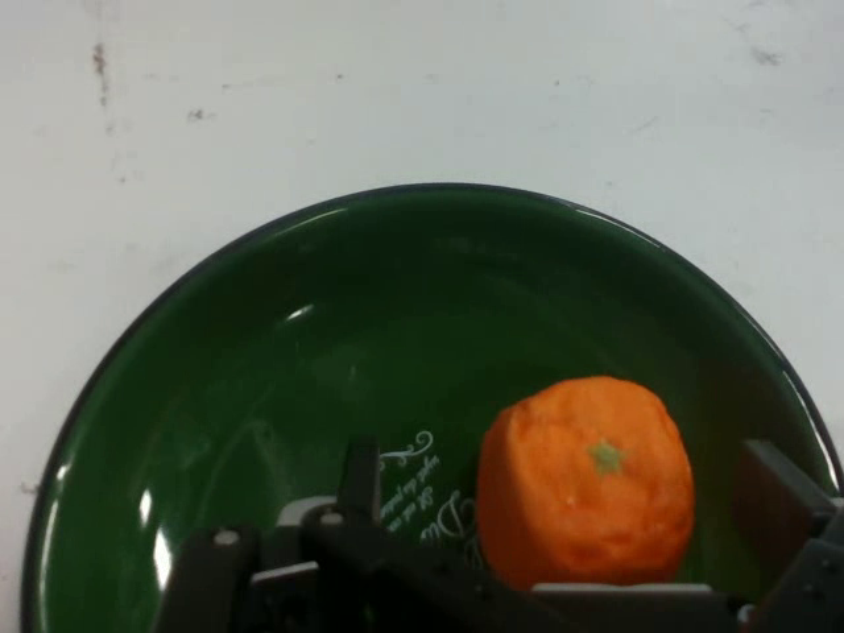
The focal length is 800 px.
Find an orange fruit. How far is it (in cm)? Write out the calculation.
Pixel: (587, 487)
Edges: (478, 487), (691, 477)
Apparent span = sqrt((691 - 478)**2 + (487 - 477)**2) = 213 px
Actual span ~ 5.8 cm
Depth = focal length * actual span / apparent span = 800 * 5.8 / 213 = 21.8 cm
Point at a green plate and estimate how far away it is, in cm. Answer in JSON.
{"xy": [393, 315], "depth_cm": 26.9}
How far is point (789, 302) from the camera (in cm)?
27.3
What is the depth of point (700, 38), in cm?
33.1
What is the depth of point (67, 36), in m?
0.359
